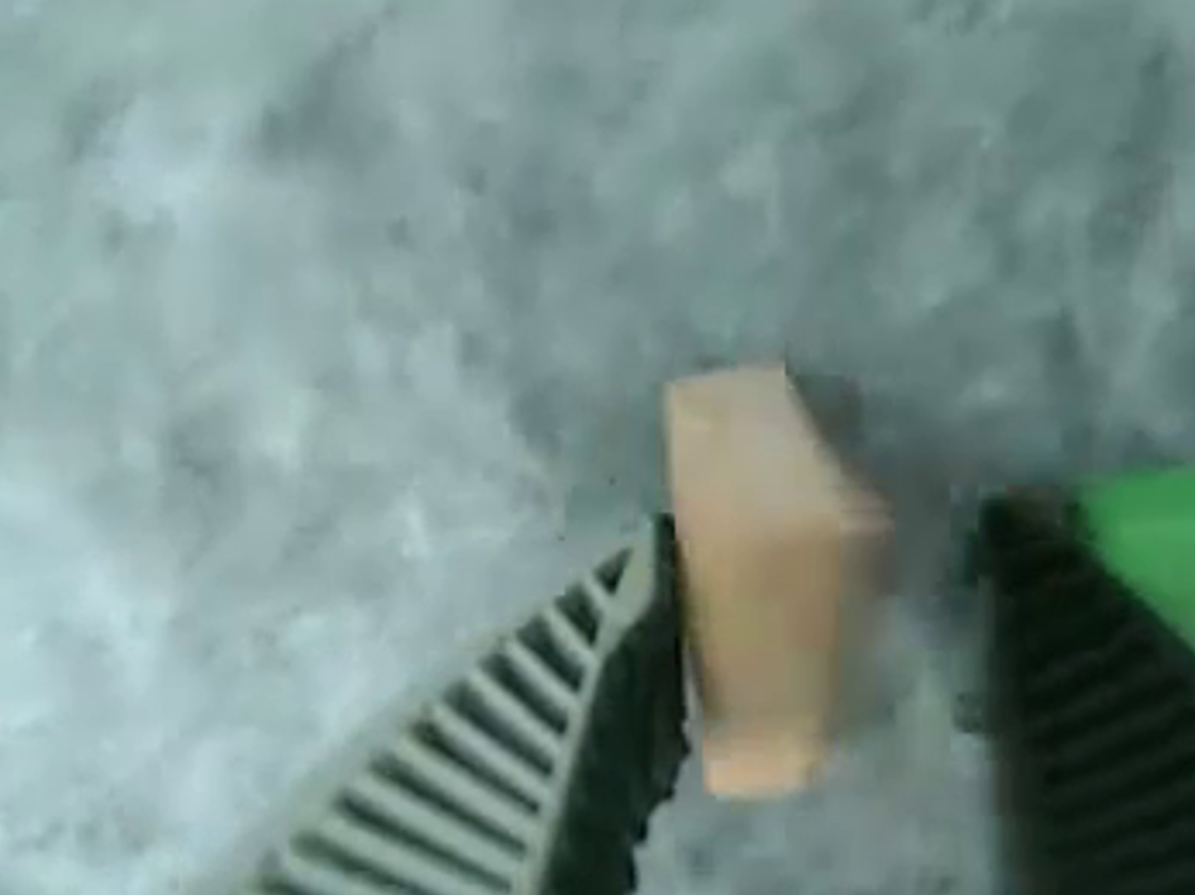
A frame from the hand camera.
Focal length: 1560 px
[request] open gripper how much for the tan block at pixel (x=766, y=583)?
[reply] 1.3 centimeters
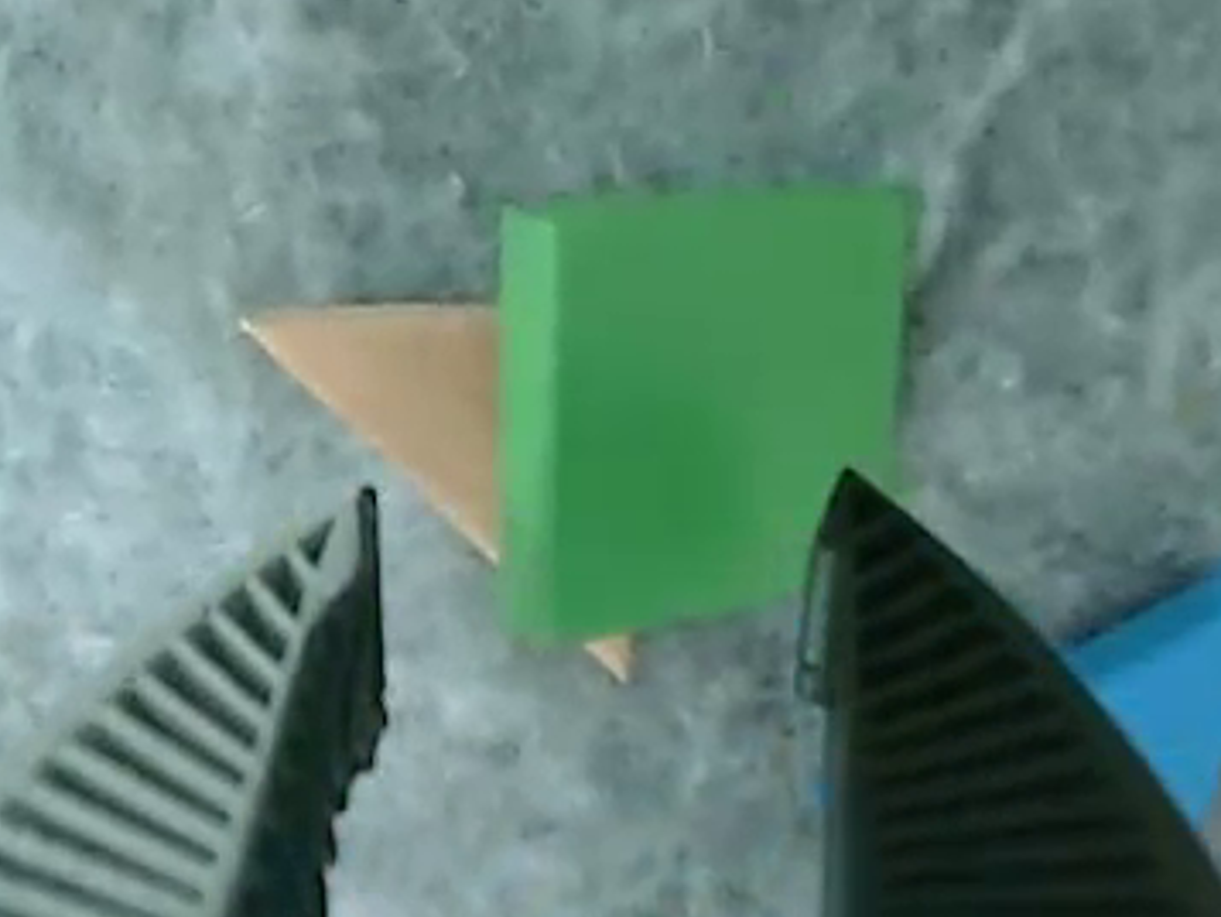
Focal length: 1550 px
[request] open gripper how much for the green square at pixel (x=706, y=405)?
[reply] 3.4 centimeters
